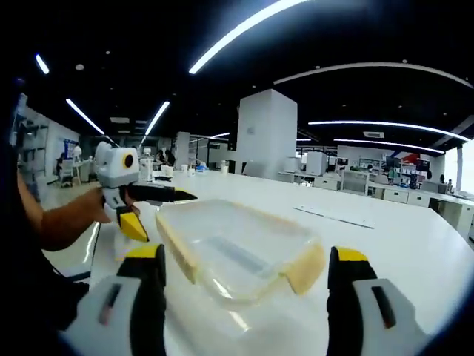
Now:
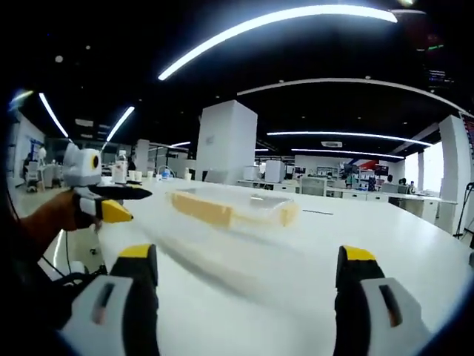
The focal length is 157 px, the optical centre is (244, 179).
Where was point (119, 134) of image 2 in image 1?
[157, 128]
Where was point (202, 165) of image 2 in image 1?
[242, 156]
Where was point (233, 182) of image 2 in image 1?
[274, 174]
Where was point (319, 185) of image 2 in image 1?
[361, 180]
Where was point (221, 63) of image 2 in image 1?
[251, 52]
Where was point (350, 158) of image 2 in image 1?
[392, 150]
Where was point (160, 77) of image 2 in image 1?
[191, 71]
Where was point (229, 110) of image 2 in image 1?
[268, 99]
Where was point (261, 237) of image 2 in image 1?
[266, 271]
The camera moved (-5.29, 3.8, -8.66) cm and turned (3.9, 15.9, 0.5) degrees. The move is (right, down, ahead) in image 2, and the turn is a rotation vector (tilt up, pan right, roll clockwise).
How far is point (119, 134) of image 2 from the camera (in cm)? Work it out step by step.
In image 1: (157, 128)
Lens distortion: too large to triangulate
Estimated depth ≈ 465.3 cm
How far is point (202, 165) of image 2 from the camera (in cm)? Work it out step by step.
In image 1: (242, 156)
Lens distortion: small
Corrected for the turn = (242, 156) rotated by (-3.9, -15.9, -0.5) degrees = (197, 166)
Disparity in x = 197 − 202 = -5 px, too small to triangulate
Estimated depth ≈ 375.9 cm
